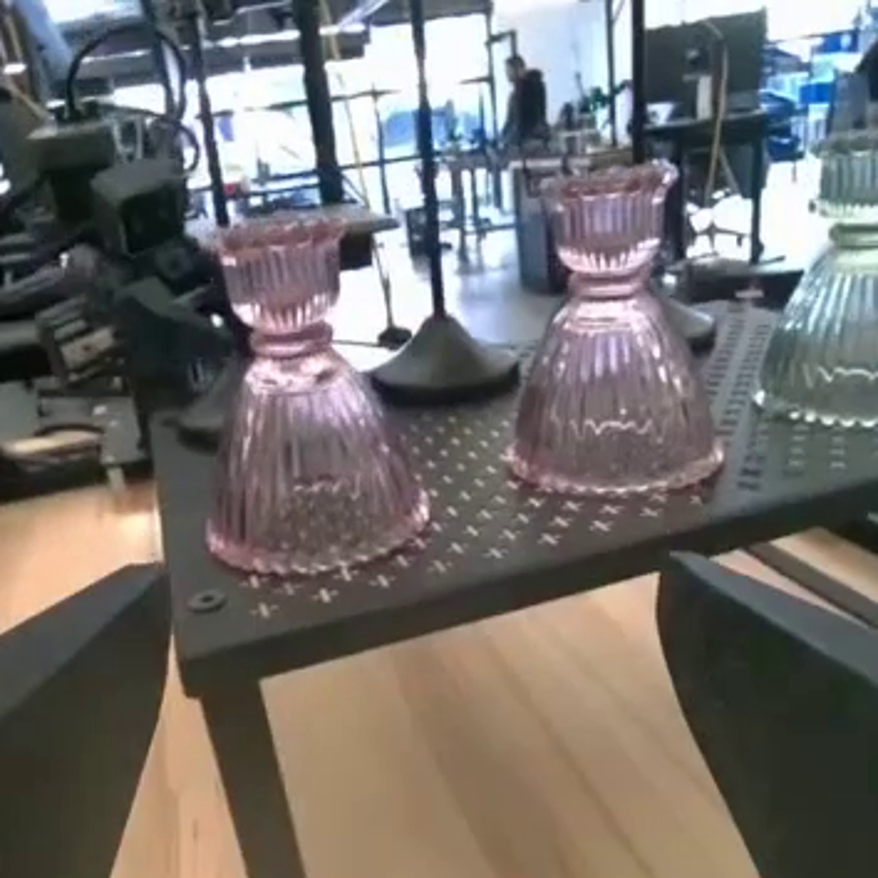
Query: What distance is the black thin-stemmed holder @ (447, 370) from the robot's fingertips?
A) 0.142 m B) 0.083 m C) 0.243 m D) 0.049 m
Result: C)
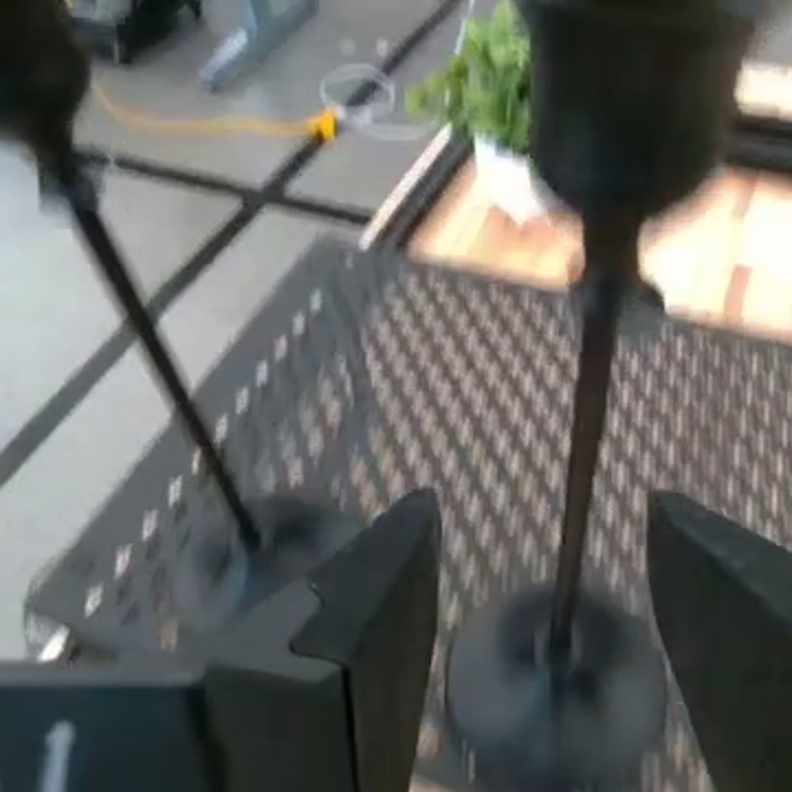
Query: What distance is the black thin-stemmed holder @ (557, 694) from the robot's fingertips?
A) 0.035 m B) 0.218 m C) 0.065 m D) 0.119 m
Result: D)
